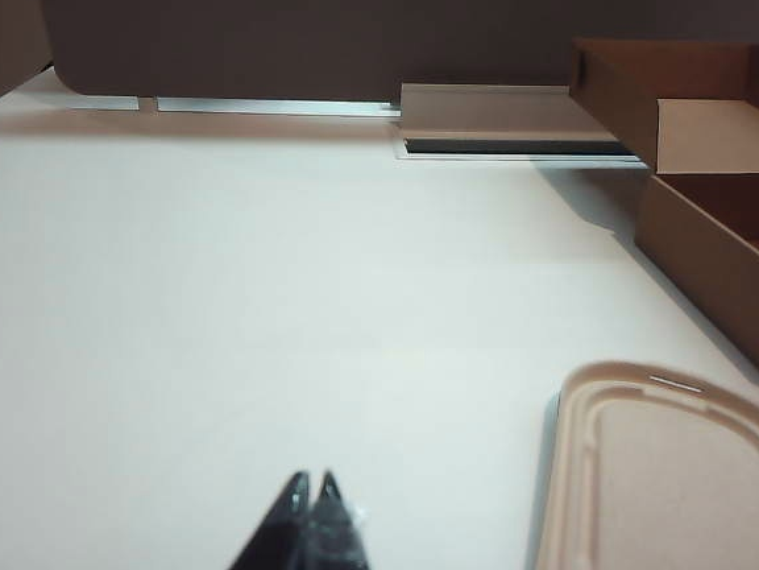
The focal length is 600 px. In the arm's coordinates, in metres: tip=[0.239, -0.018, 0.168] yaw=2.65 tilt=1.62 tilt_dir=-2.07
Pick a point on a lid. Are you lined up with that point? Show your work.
Lid: at (667, 474)
Going straight down, the gripper lands: below the image
Gap right in the image ≈ 0.152 m
Gap up in the image ≈ 0.146 m
Image right, in the arm's axes = (cos(yaw), sin(yaw)) = (cos(2.65), sin(2.65)) = (-0.882, 0.472)
Image up, in the arm's axes = (-sin(yaw), cos(yaw)) = (-0.472, -0.882)
Move = gap right × image right + gap up × image up = 0.152 × (-0.882, 0.472) + 0.146 × (-0.472, -0.882) = (-0.203, -0.057) m
Goal = tip + move = (0.239, -0.018) + (-0.203, -0.057) = (0.036, -0.075) m
Distance to move = √((-0.203)² + (-0.057)²) = 0.211 m
Lined up (within 0.02 m)? 0.211 ≥ 0.02, so no
